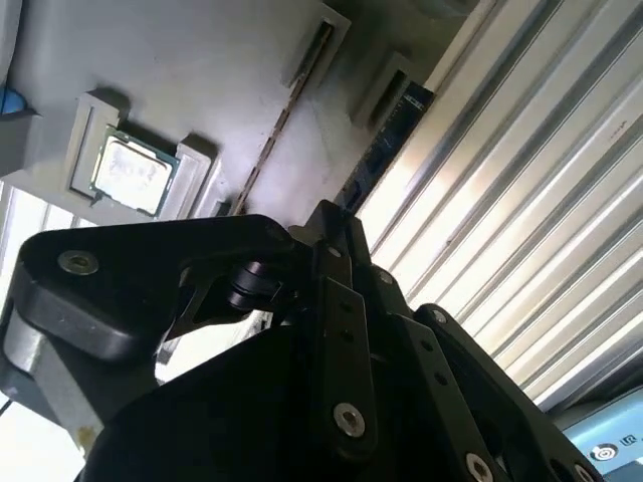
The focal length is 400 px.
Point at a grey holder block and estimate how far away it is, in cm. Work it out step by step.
Position in the image: (396, 74)
Opposite edges: (356, 125), (409, 61)
Size in pixels = √((409 - 356)² + (125 - 61)²) = 83 px
Physical size ≈ 3.9 cm
Distance = focal length × physical size / size in pixels = 400 × 3.9 / 83 = 18.8 cm
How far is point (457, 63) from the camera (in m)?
0.190
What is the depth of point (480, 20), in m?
0.181
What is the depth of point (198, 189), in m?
0.204
